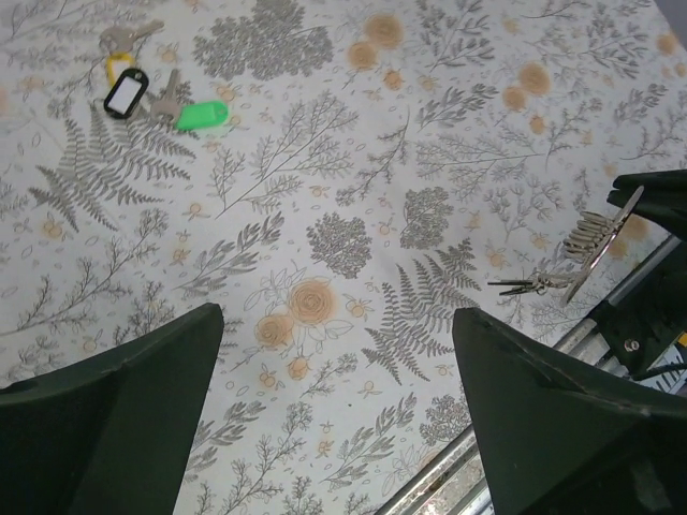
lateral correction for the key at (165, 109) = Left
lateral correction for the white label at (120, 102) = Left
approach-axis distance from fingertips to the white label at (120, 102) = 24.0cm
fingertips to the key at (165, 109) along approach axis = 24.7cm
